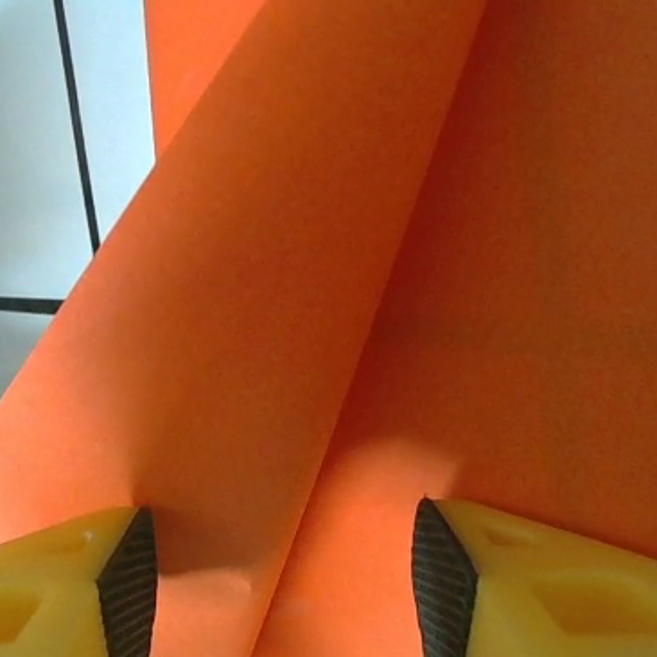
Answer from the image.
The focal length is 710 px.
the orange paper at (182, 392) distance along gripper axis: 0.8 centimetres
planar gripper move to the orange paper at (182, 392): left: 1.4 centimetres and up: 1.8 centimetres
